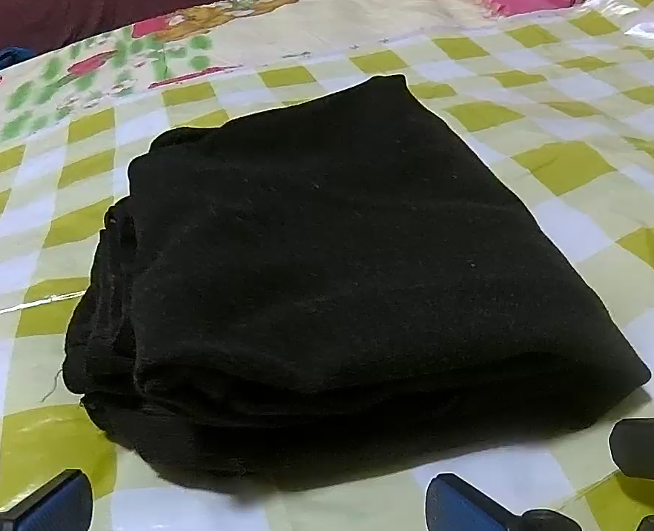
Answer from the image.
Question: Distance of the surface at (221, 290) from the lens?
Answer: Approx. 192 mm

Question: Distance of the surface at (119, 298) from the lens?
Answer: Approx. 221 mm

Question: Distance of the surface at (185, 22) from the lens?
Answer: Approx. 982 mm

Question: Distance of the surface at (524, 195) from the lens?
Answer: Approx. 333 mm

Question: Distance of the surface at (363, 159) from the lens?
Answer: Approx. 290 mm

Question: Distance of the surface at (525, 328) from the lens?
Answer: Approx. 184 mm

